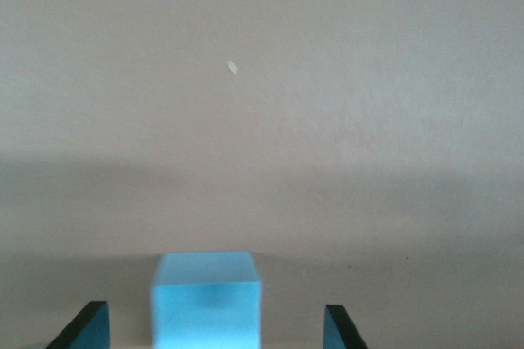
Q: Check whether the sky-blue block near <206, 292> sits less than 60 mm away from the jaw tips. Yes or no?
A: yes
